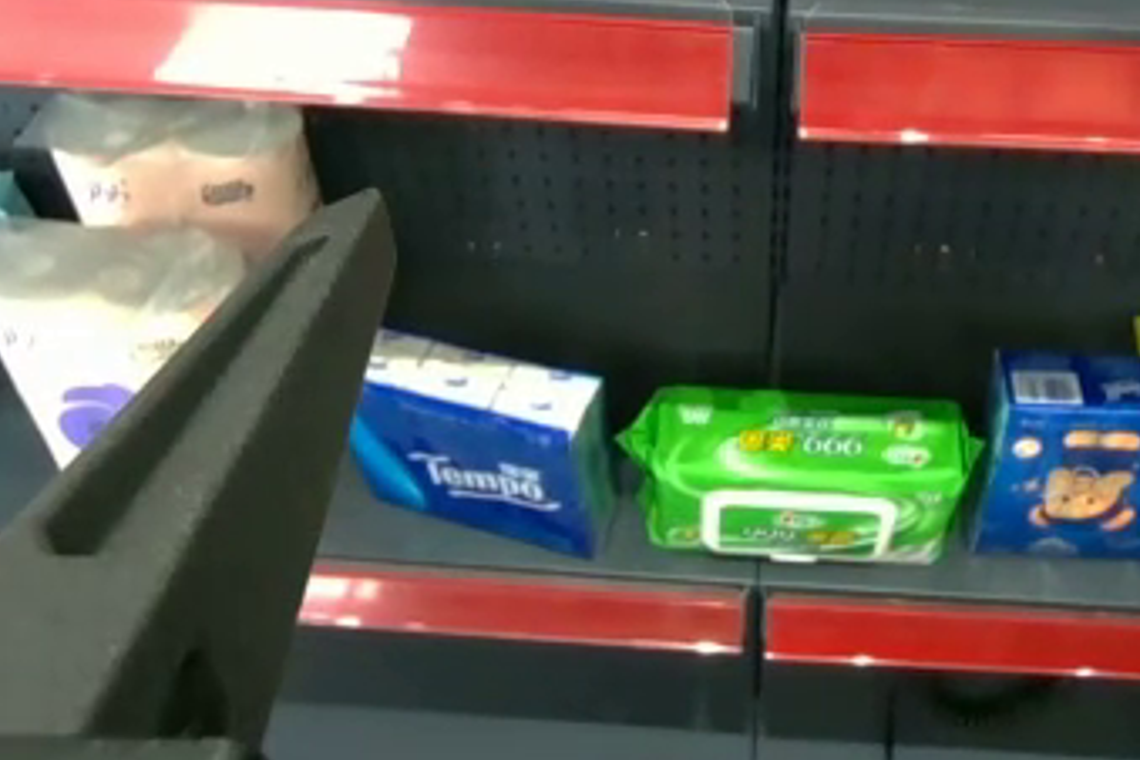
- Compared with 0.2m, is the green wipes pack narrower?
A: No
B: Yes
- B
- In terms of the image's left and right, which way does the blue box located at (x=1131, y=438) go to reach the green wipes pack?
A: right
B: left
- B
